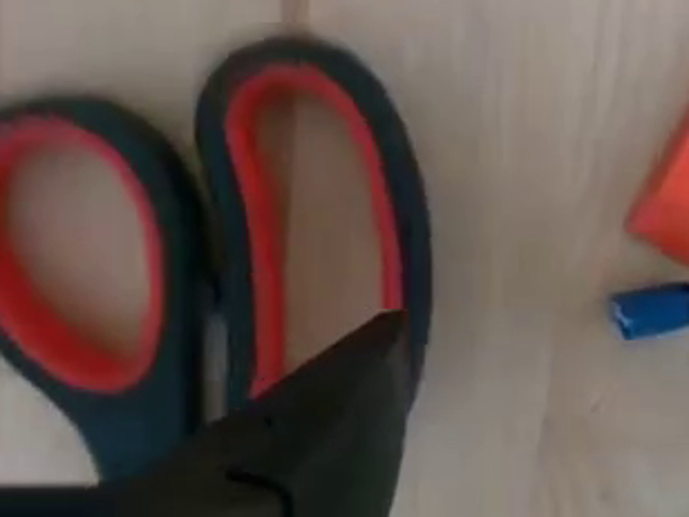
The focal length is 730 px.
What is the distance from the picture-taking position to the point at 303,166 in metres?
0.12

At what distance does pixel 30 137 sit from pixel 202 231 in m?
0.03

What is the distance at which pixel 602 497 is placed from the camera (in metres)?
0.13

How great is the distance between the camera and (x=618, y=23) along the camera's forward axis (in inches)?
4.22

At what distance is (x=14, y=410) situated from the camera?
0.14 metres

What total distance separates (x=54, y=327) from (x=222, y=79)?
0.05 meters

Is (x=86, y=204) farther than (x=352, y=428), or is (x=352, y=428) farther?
(x=86, y=204)

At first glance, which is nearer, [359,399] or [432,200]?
[359,399]

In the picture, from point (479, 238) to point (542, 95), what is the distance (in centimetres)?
2.5

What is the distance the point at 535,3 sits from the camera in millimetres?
108

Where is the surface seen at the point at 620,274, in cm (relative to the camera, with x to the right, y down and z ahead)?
(4.6, 0.3, 11.6)

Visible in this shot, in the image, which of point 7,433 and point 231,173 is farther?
point 7,433

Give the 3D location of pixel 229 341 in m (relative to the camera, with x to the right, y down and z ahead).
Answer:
(-0.017, 0.013, 0.120)

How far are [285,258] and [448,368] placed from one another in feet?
0.11

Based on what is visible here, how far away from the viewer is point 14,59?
12.1 cm

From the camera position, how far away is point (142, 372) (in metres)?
0.12

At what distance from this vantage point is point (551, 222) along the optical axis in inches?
4.56

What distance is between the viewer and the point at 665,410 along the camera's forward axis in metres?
0.12

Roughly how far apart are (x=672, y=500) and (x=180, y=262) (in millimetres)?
94

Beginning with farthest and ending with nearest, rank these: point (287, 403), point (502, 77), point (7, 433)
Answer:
point (7, 433)
point (502, 77)
point (287, 403)

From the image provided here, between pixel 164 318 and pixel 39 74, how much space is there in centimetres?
4.3

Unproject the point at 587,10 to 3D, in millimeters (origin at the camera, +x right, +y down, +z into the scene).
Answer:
(38, -39, 107)

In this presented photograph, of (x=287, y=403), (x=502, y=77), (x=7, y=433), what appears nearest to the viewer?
(x=287, y=403)
